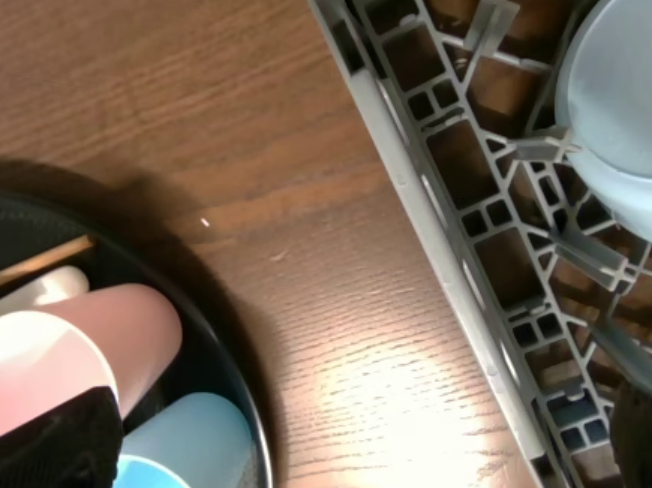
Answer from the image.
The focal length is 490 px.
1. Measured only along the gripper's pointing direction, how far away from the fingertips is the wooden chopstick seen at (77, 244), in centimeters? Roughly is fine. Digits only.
19
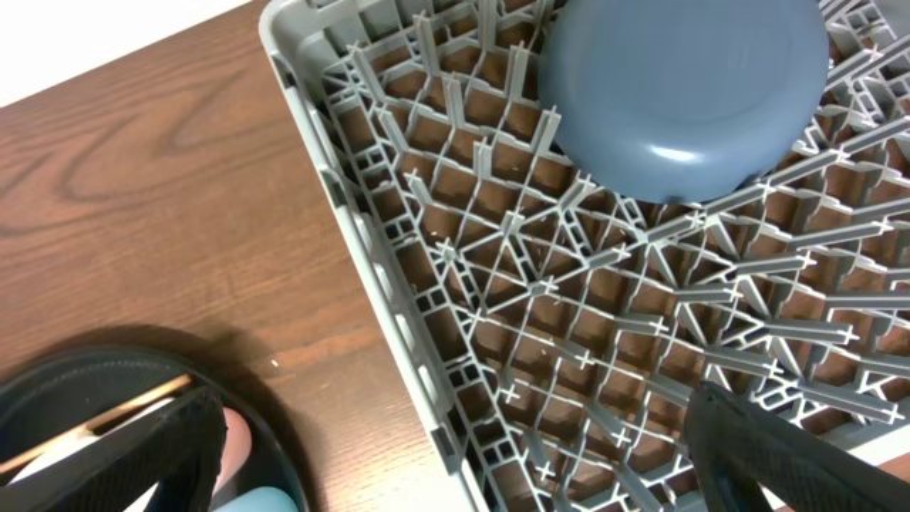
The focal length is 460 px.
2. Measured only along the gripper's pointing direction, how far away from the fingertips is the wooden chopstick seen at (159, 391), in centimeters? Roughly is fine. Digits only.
24
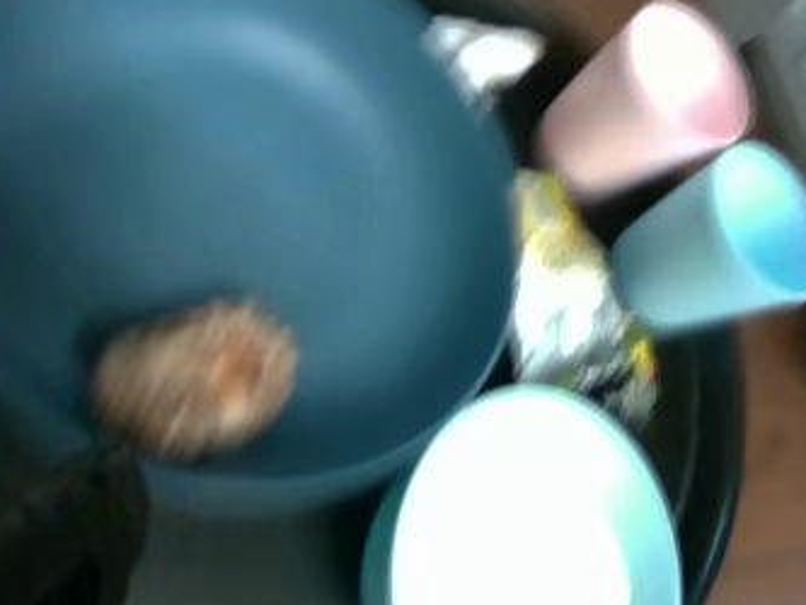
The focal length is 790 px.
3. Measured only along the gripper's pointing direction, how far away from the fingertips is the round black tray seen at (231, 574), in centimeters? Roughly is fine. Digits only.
10
